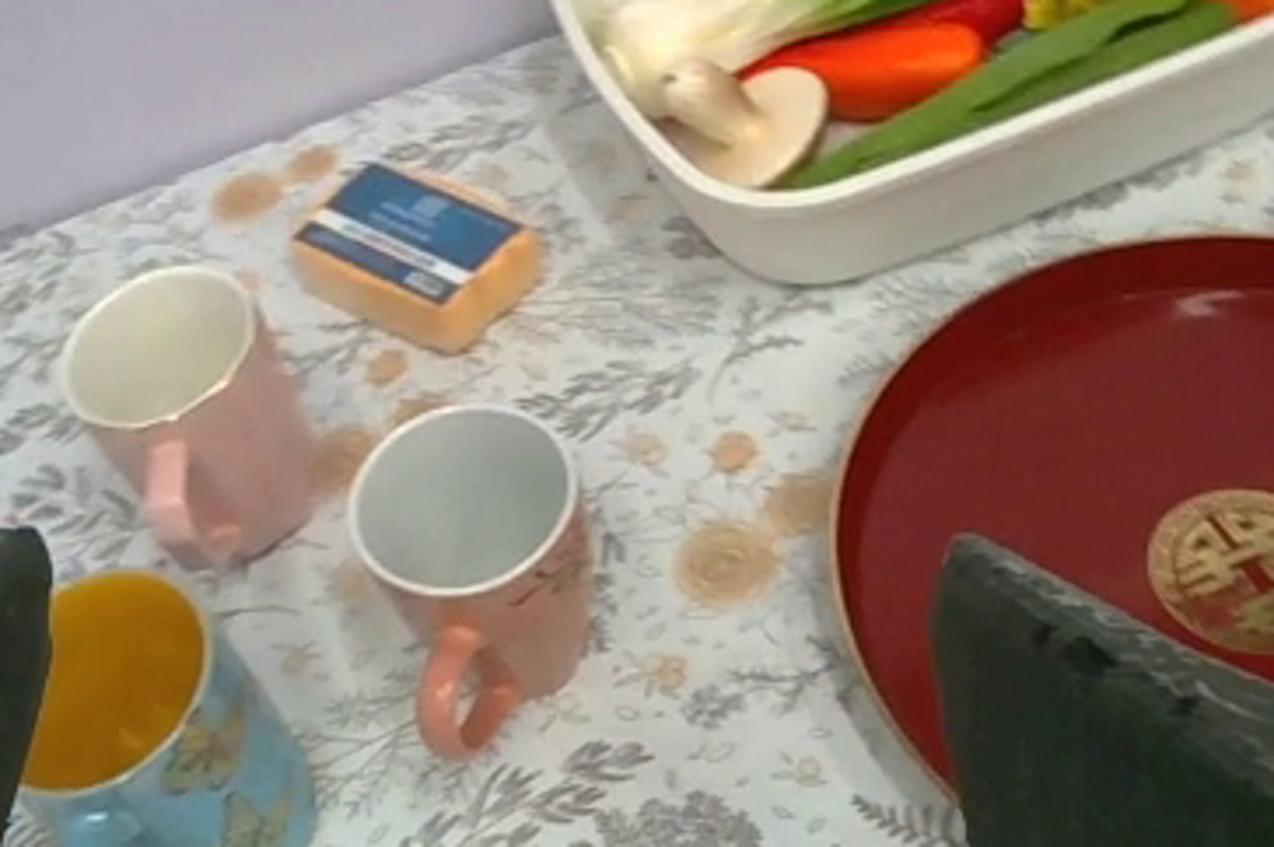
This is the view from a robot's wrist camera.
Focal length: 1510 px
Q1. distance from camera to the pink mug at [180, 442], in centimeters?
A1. 57.1cm

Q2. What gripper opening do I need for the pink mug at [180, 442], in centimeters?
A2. 7.5cm

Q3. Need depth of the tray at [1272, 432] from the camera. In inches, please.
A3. 22.9in

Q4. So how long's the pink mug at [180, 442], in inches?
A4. 4.8in

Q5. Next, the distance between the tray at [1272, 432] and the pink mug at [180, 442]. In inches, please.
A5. 16.6in

